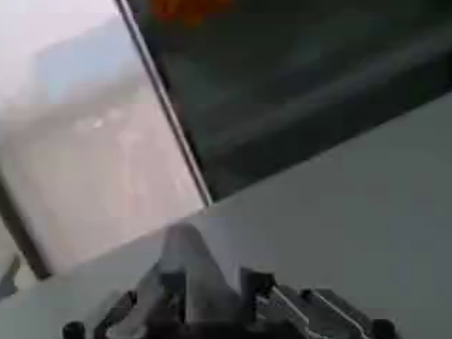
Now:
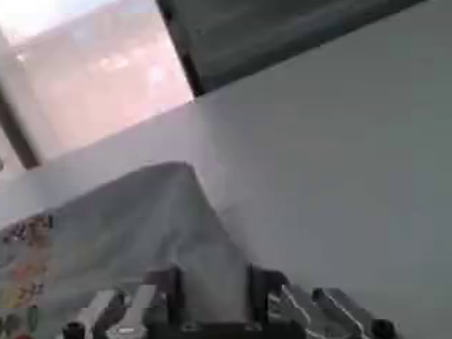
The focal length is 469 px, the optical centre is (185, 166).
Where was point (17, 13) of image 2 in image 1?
[14, 96]
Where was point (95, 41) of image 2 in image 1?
[91, 121]
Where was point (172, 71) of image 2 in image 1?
[166, 148]
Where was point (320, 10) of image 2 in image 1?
[314, 94]
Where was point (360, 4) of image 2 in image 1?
[351, 89]
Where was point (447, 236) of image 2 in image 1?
out of view
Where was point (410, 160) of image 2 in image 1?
out of view
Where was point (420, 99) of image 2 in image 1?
out of view
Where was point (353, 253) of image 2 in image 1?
out of view
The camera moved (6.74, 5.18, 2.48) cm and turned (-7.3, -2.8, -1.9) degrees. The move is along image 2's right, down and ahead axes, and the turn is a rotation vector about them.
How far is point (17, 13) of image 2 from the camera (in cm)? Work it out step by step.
Match in image 1: (14, 96)
Lens distortion: small
Without the rotation = (14, 96) rotated by (7.3, 2.8, 1.9) degrees = (39, 30)
Disparity in x = 39 − 17 = 22 px
Pixels from centre = 39 − 185 = -146 px
Depth = (focal length × move right − pixels from centre × move ahead) ÷ disparity = (469 × 6.74 − (-146) × 2.48) ÷ 22 = (3161.06 − (-362.08)) ÷ 22 = 3523.14 ÷ 22 = 160.1 cm
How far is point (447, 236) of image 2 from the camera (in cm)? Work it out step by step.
Match in image 1: out of view, so can't triangulate
Depth by eye ≈ 20.3 cm
